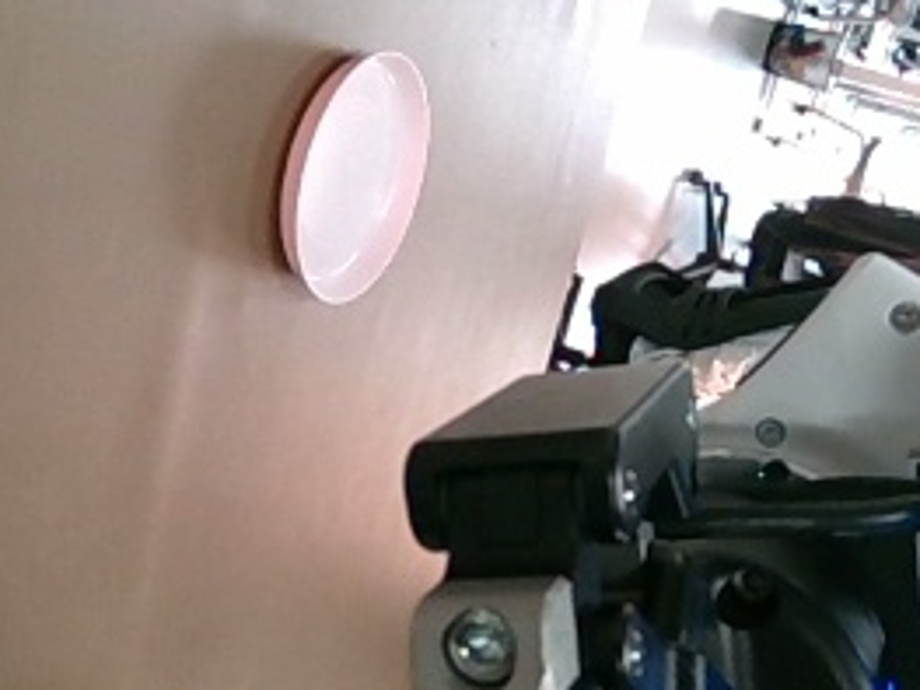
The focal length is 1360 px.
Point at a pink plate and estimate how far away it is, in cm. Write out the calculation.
Pixel: (365, 127)
Edges: (323, 301), (385, 53)
Apparent size = √((385 - 323)² + (301 - 53)²) = 256 px
Real size ≈ 16.9 cm
Distance from the camera = focal length × real size / apparent size = 1360 × 16.9 / 256 = 89.8 cm
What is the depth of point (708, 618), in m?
0.21
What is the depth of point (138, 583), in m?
0.87
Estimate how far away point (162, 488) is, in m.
0.86
